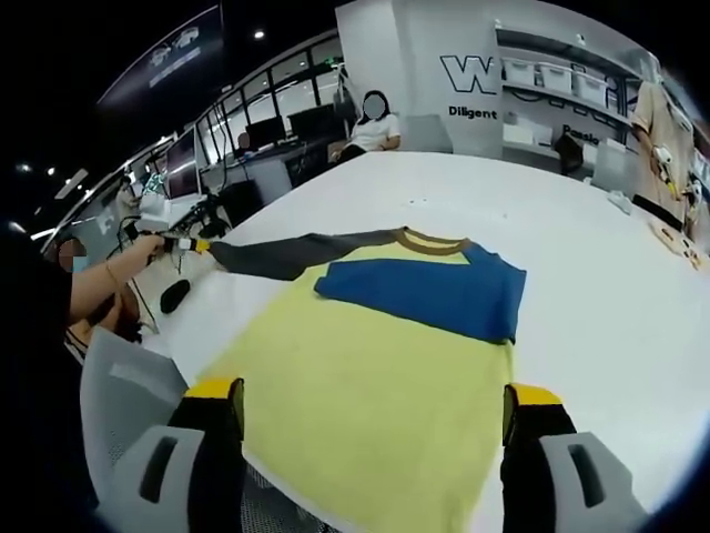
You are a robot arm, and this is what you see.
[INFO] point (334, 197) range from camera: 65.5 cm
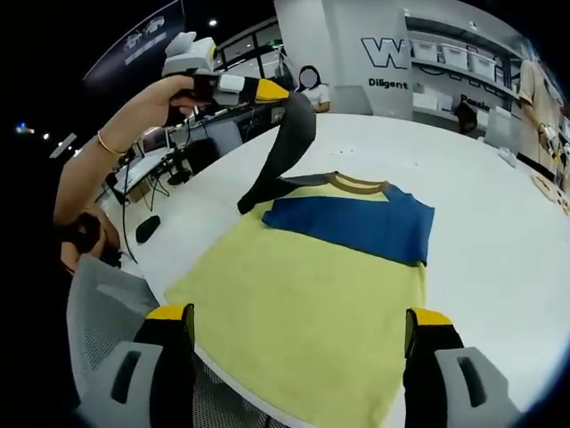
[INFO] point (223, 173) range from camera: 57.8 cm
